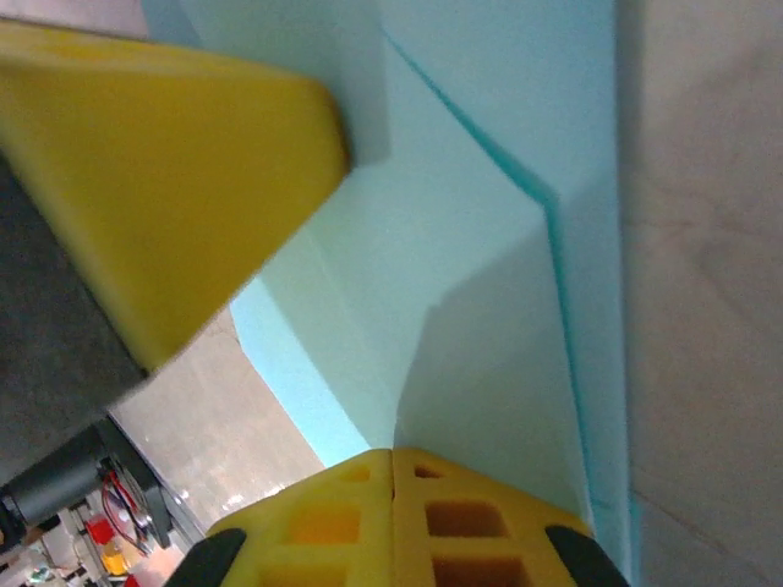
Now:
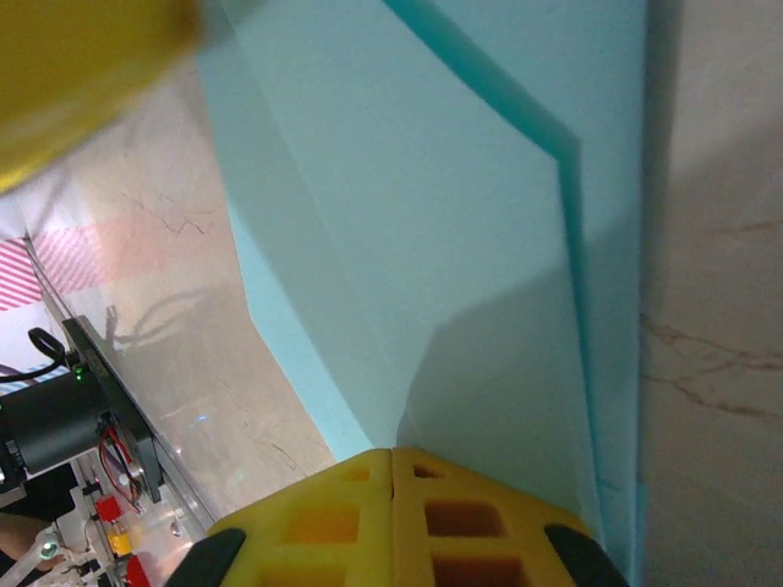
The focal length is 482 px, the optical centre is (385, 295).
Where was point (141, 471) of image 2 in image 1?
[149, 519]
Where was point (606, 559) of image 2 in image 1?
on the gripper
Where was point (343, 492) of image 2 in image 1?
on the gripper
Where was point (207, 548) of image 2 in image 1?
on the gripper
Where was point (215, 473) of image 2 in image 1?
hidden
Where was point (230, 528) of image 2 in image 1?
on the gripper
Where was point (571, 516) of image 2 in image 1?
on the gripper
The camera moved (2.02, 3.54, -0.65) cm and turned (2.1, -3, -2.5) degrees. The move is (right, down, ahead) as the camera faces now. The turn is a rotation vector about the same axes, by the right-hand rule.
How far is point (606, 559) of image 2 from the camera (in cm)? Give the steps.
Match in image 1: it moves with the camera, so can't triangulate
Depth by eye: about 5.6 cm
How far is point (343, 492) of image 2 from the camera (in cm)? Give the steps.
Match in image 1: it moves with the camera, so can't triangulate
Depth by eye: about 7.3 cm
